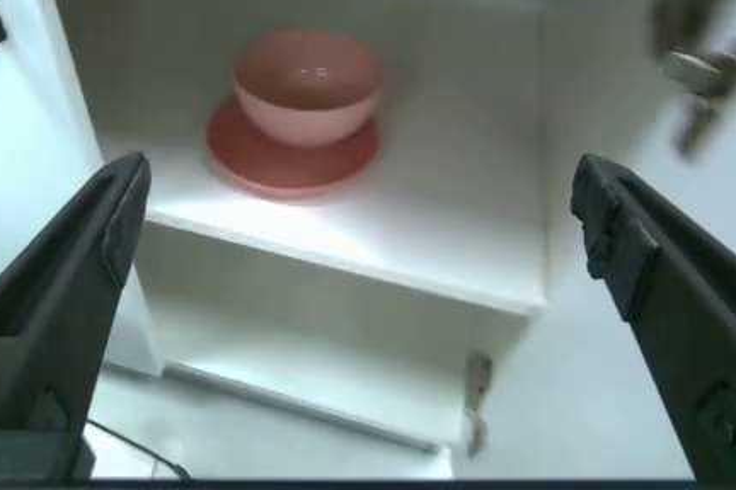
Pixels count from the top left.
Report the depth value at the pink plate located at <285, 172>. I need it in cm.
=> 49.3cm
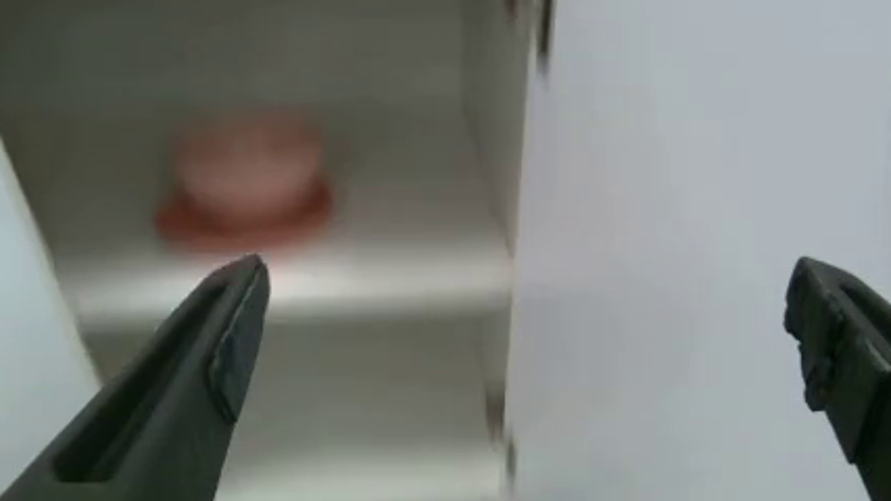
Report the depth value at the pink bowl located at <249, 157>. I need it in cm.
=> 60.4cm
